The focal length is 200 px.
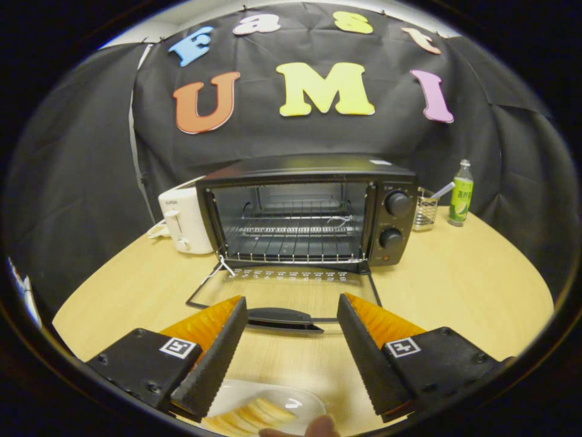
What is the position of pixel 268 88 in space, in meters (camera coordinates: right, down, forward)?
(-0.086, -0.563, 0.570)

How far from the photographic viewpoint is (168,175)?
2.392 ft

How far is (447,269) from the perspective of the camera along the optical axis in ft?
0.856

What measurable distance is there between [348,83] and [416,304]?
31.22 inches

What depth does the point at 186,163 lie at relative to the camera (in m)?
0.695

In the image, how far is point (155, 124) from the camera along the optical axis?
61.1 cm

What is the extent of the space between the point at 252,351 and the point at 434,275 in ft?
1.049

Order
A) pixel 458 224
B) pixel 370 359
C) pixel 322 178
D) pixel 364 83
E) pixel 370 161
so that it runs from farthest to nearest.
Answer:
pixel 364 83, pixel 458 224, pixel 370 161, pixel 322 178, pixel 370 359

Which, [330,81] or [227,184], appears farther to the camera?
[330,81]

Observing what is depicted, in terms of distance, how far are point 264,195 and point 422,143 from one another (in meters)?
0.630

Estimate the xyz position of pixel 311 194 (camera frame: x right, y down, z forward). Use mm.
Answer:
(54, -71, 501)

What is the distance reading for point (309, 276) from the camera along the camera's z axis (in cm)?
32.0

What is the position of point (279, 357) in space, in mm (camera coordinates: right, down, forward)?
(-15, 188, 171)

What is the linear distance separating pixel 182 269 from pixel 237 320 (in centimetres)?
32.1

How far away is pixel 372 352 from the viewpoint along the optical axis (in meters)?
0.063

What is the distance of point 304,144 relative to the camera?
0.634 metres

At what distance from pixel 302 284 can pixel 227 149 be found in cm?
61.2

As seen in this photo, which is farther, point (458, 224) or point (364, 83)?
point (364, 83)

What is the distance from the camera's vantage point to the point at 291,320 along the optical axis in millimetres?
188

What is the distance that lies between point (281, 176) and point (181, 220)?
9.61 inches

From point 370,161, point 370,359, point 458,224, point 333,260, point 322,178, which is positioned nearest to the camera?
point 370,359

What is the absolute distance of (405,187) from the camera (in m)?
0.229

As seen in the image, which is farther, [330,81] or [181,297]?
[330,81]
